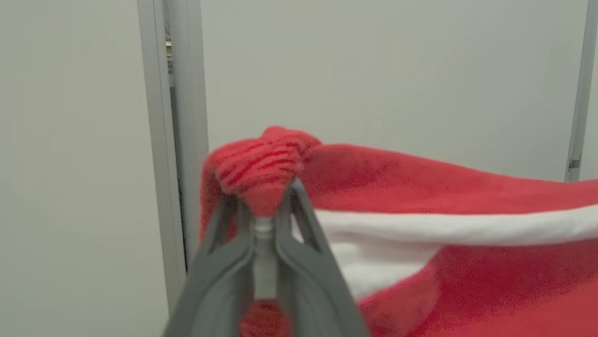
Operator: What depth does the camera see the surface at (131, 118) at? Answer in a sentence.
Robot: The depth of the surface at (131, 118) is 48 centimeters.
Operator: What's the distance from my viewpoint to the surface at (16, 222)? Answer in a sentence.
Robot: The camera sees the surface at (16, 222) at a depth of 43 centimeters.
Operator: How far is the surface at (469, 141) located from the surface at (581, 85)? Answer in a sentence.
Robot: Between the surface at (469, 141) and the surface at (581, 85), the distance is 44 centimeters.
Operator: Does the surface at (469, 141) or the surface at (581, 85) sit farther from the camera? Answer in a sentence.
Robot: Of the two, the surface at (469, 141) and the surface at (581, 85), the farther is the surface at (581, 85).
Operator: Need the closer of the surface at (87, 88) and the surface at (579, 78) to the camera. Answer in a sentence.
Robot: Of the two, the surface at (87, 88) and the surface at (579, 78), the one nearest the camera is the surface at (87, 88).
Operator: i need the depth for the surface at (37, 254)
Answer in a sentence.
Robot: The estimated depth of the surface at (37, 254) from the camera is 45 centimeters.
Operator: I'm wondering how far the surface at (579, 78) is from the surface at (16, 222). Reply in plain English.
Robot: Straight-line distance, the surface at (16, 222) to the surface at (579, 78): 118 centimeters.
